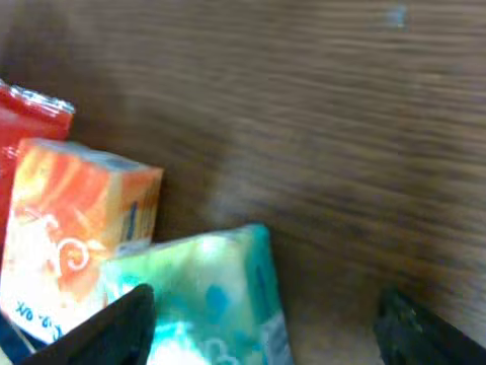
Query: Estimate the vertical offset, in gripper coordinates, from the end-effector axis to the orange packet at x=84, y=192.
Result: up by 0.023 m
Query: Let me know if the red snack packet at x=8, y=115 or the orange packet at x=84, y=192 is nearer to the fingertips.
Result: orange packet
